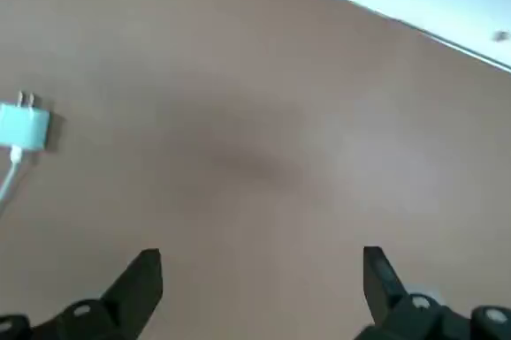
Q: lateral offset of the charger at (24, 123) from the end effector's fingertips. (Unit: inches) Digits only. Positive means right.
-10.7
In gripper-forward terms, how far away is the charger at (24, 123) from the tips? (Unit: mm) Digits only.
213
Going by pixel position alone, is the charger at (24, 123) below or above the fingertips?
above
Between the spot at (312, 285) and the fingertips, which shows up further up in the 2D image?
the fingertips
